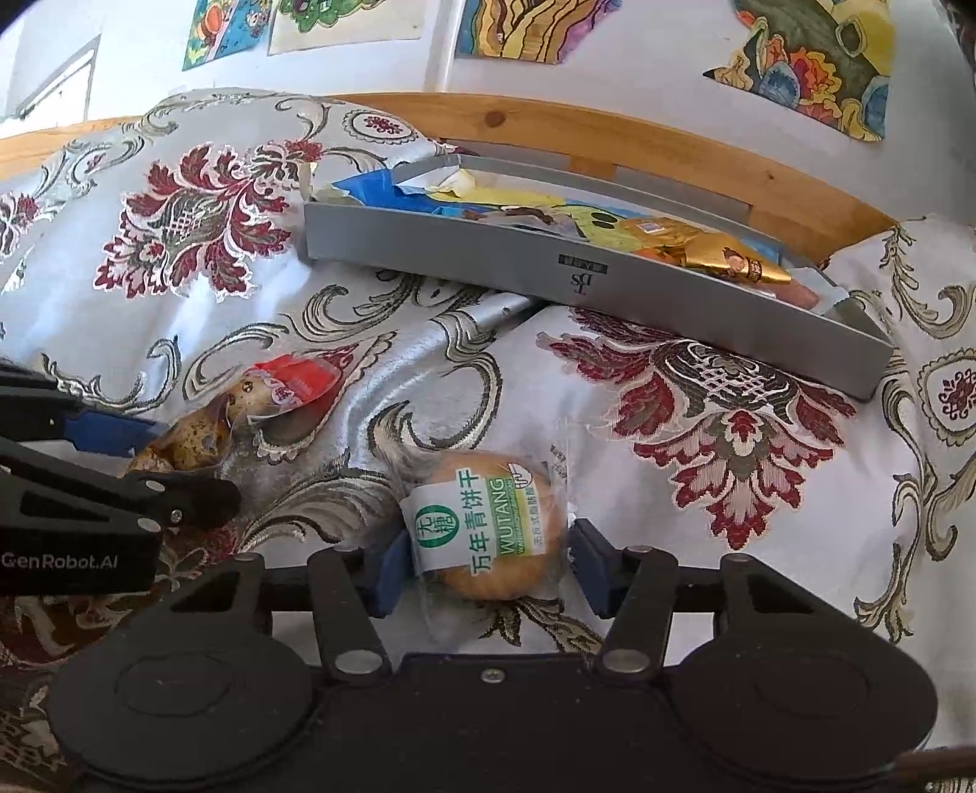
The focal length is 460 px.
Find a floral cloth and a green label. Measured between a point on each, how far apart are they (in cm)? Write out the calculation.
Floral cloth: pixel (154, 265), depth ~ 21.4 cm
Green label: pixel (435, 524), depth ~ 13.1 cm
Offset across the image ~ 23.2 cm
Depth offset = 21.4 - 13.1 = 8.3 cm
Straight-line distance = sqrt(offset across the image**2 + depth offset**2) = sqrt(23.2**2 + 8.3**2) = 24.6 cm
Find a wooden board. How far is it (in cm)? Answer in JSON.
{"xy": [794, 207], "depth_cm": 34.3}
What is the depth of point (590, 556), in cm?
10.8
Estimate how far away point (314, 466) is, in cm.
15.1
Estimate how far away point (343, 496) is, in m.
0.146
